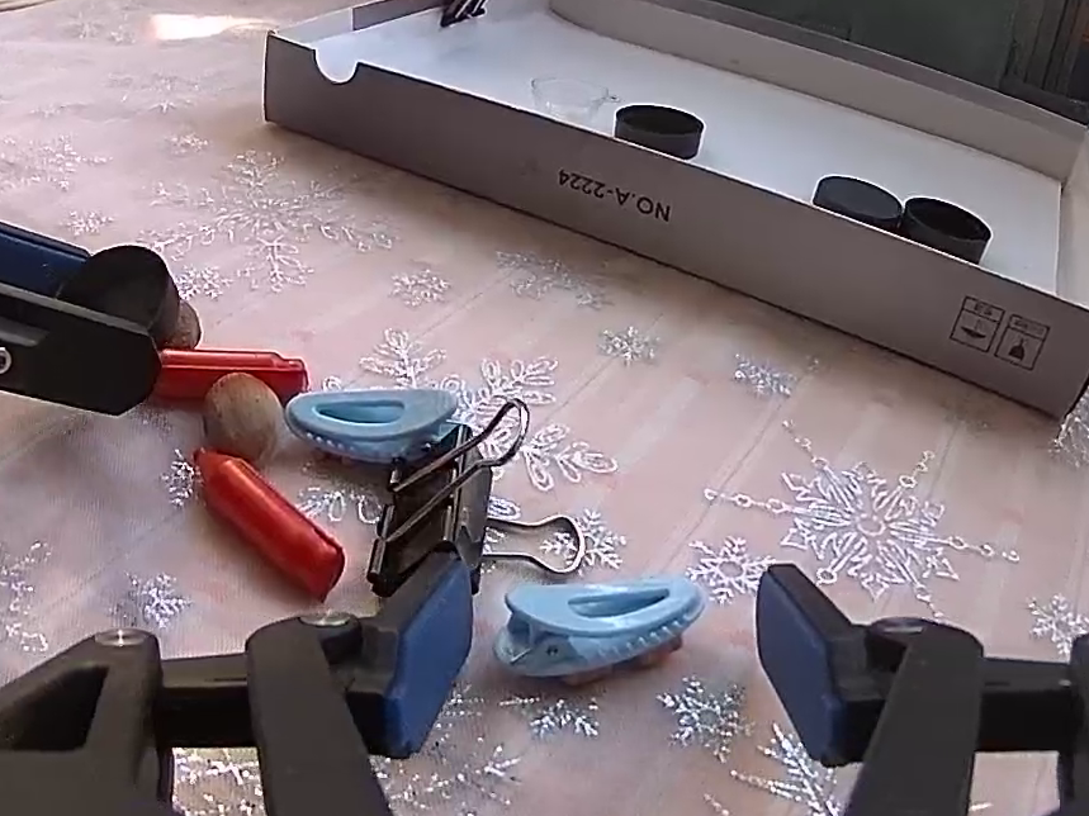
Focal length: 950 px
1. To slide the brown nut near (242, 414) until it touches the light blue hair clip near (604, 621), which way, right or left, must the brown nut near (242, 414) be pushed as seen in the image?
right
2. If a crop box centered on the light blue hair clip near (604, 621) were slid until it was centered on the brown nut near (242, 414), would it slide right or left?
left
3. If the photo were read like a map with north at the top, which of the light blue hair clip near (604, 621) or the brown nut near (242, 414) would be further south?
the light blue hair clip
